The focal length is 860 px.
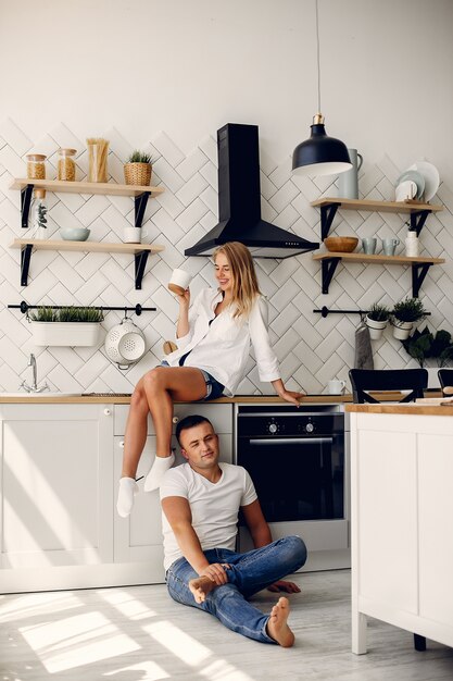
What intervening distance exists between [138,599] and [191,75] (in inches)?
109

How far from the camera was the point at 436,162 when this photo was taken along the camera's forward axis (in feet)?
17.1

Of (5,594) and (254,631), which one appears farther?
(5,594)

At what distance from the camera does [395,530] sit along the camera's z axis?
8.48 feet

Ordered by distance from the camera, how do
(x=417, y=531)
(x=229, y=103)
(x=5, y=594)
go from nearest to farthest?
(x=417, y=531), (x=5, y=594), (x=229, y=103)

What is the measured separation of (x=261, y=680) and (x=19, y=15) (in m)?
3.44

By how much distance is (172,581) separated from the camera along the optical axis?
11.4 feet

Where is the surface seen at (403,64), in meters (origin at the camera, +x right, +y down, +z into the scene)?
(1.06, -1.66, 5.19)

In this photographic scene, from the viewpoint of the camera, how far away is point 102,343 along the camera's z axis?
14.6ft

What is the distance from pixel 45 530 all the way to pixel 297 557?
3.69 feet

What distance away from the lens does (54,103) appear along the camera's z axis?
14.5 ft

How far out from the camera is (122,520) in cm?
381

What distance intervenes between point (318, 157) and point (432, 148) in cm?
185

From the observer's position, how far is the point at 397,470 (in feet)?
8.48

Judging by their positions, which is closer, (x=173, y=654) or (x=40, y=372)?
(x=173, y=654)

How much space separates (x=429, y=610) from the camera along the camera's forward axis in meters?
2.43

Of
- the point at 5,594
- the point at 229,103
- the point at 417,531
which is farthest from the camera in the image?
the point at 229,103

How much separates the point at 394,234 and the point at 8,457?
2613 mm

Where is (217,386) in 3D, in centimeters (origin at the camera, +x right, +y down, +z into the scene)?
(-4, 21, 398)

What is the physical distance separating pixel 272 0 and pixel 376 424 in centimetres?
311

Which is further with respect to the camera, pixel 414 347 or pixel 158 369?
pixel 414 347

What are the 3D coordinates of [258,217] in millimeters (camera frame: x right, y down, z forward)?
(167, -654, 4578)

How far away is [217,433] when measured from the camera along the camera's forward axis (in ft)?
13.1
